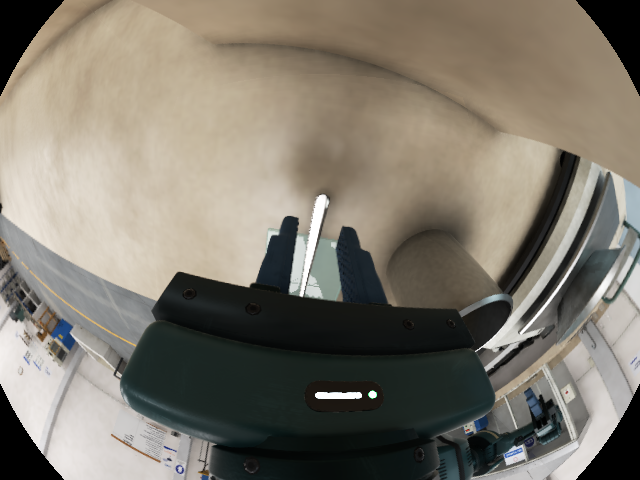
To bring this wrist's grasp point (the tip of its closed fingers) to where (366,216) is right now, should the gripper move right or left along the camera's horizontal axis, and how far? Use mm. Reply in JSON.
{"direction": "right", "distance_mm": 46}

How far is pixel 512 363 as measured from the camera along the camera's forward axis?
187.8cm

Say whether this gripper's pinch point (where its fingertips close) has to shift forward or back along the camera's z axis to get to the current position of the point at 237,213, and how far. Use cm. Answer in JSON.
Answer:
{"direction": "forward", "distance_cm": 3.9}

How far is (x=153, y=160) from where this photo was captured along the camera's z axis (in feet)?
0.513

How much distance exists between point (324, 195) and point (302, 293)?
108mm

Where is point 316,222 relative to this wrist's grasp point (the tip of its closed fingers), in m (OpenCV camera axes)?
(-0.002, -0.011, 0.041)

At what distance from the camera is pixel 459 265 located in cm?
15.0

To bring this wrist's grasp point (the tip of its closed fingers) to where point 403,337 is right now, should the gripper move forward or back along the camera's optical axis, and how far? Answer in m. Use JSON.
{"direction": "back", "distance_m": 0.094}

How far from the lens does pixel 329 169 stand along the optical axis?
173mm

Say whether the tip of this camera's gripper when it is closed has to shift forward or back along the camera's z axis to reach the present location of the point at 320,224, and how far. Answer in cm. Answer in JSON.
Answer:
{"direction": "forward", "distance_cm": 4.2}

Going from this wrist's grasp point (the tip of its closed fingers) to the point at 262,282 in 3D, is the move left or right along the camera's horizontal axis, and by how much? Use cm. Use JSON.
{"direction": "left", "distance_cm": 2.2}

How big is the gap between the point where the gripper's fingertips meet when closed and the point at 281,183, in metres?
0.061

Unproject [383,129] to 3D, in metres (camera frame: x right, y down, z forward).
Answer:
(0.053, -0.092, 0.155)

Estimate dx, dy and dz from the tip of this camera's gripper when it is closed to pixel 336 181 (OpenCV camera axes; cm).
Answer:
(1.6, -4.6, 2.6)

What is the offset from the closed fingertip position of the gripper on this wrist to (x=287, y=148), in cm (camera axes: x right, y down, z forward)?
(-2.5, -7.1, 1.0)

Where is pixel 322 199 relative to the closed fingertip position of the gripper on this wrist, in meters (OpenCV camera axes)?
(0.004, -0.030, 0.029)

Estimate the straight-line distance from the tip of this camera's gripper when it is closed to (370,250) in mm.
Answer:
86

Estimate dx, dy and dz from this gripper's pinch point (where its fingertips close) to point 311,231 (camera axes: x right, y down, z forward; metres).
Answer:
(-0.006, -0.003, 0.045)
